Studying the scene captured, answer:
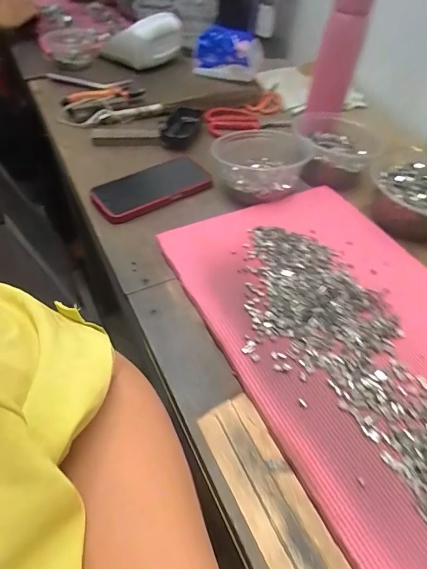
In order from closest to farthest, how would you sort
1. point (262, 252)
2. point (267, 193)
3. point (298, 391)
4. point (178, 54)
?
point (298, 391) → point (262, 252) → point (267, 193) → point (178, 54)

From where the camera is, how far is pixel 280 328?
0.361 m

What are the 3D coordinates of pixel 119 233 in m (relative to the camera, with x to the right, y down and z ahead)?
(-0.121, -0.065, 0.467)

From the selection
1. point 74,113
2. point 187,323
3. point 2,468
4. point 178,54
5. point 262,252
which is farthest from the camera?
point 178,54

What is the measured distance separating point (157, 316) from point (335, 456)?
21.0 cm

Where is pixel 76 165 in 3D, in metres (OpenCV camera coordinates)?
(-0.233, -0.203, 0.619)

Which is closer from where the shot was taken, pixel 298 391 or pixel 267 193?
pixel 298 391

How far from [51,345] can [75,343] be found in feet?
0.050

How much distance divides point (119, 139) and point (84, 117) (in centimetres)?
9.9

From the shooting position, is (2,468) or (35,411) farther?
(35,411)

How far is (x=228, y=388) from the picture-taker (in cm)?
33.3

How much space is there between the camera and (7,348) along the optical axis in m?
0.181

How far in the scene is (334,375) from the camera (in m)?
0.331

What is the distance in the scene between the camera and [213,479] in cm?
28.7

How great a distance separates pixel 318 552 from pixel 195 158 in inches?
20.51

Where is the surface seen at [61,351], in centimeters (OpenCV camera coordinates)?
(-8.1, 3.5, 19.3)

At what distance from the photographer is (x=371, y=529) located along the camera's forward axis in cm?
25.7

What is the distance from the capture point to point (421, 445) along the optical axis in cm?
29.1

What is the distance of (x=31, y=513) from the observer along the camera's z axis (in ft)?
0.469

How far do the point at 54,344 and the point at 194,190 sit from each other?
37.3cm

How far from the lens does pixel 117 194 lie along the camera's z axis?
0.528 meters

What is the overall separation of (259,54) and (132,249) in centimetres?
60.4

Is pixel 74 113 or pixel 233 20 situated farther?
pixel 233 20
